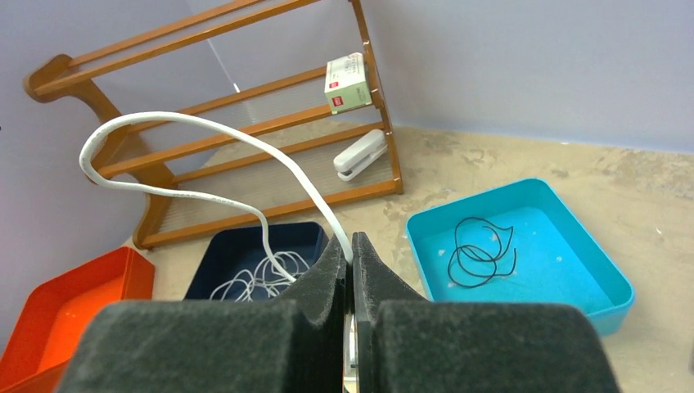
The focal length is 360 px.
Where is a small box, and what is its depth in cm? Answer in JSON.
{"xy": [348, 94], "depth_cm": 45.9}
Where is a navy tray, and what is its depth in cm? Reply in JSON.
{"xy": [235, 253], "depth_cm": 57.2}
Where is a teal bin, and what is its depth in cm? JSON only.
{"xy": [565, 270], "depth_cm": 41.1}
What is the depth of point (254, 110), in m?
0.61
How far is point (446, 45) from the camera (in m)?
0.54
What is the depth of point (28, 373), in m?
0.52
